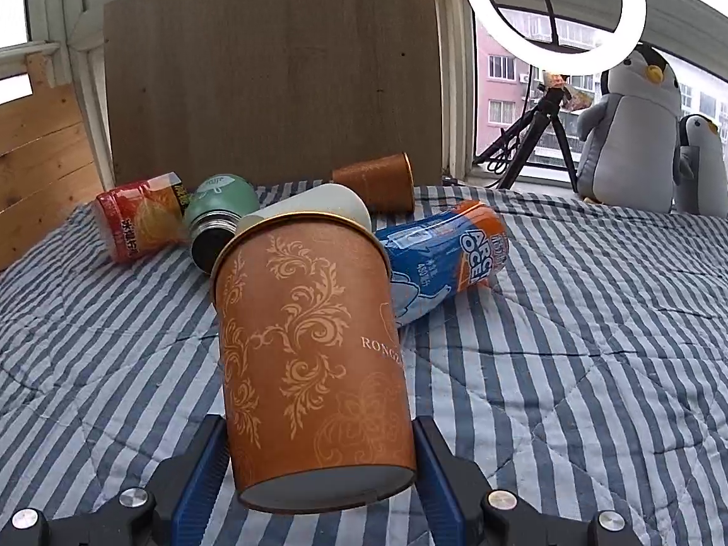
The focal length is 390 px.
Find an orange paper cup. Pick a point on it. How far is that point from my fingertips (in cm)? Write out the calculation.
Where the fingertips would meet: at (319, 429), depth ≈ 12.9 cm
Orange paper cup: at (320, 432), depth ≈ 8.8 cm
Ahead = object depth - fingertip depth = 8.8 - 12.9 = -4.1 cm
Right of the fingertips ≈ 0.0 cm
Down from the fingertips ≈ -1.1 cm
Distance = √(ahead² + right² + down²) = √((-4.1)² + 0.0² + (-1.1)²) = 4.2 cm
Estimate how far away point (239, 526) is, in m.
0.158
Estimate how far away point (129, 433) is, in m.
0.206
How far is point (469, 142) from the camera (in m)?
0.547
